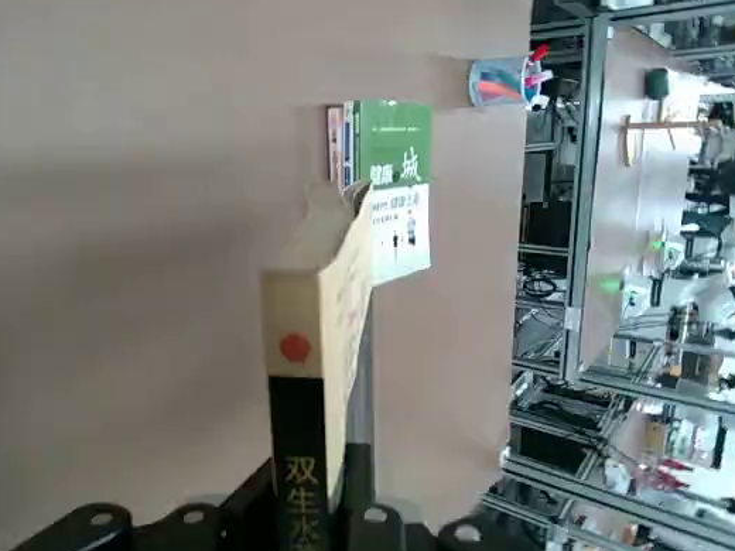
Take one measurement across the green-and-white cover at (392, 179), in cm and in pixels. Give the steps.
True size ≈ 23.7 cm
Edges: (392, 101), (392, 279)
Size in the image = 279 − 101 = 178 px
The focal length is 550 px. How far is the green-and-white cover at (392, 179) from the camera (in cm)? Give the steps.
Depth = focal length × true size ÷ size in the image = 550 × 23.7 ÷ 178 = 73.2 cm
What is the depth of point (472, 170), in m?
1.024
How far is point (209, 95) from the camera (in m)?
0.537
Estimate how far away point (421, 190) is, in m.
0.797
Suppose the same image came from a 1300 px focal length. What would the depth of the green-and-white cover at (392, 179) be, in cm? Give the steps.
Depth = focal length × true size ÷ size in the image = 1300 × 23.7 ÷ 178 = 173.1 cm
